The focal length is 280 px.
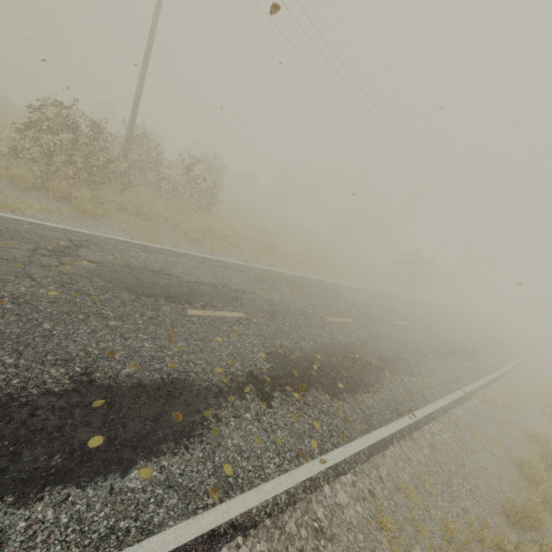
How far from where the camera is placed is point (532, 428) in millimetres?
9057

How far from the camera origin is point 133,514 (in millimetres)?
2741

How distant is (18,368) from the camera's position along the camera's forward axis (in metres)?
3.39

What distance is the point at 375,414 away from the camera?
19.8ft

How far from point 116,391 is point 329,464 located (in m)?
3.35

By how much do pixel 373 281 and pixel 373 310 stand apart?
908 cm

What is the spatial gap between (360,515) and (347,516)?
0.84 ft

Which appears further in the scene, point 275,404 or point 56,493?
point 275,404

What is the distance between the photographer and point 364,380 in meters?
6.99

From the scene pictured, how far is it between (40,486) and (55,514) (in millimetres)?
297

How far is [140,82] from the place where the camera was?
12.3 metres

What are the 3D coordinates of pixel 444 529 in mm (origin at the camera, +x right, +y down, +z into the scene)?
(2663, 4008, 4395)

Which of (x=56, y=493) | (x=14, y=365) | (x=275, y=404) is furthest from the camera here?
(x=275, y=404)

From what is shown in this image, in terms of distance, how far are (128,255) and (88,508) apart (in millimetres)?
5711

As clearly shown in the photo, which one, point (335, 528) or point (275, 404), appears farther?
point (275, 404)

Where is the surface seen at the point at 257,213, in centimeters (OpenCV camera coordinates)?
(-151, -517, 2291)

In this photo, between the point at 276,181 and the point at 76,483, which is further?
the point at 276,181

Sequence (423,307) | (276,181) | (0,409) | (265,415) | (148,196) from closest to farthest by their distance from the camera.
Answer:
(0,409) < (265,415) < (148,196) < (423,307) < (276,181)

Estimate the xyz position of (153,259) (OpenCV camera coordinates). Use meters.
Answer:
(-3.36, -0.46, 7.61)

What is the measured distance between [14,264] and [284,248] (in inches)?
509

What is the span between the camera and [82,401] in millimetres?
3404

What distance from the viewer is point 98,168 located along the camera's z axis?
32.5ft

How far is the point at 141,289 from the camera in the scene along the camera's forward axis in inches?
236
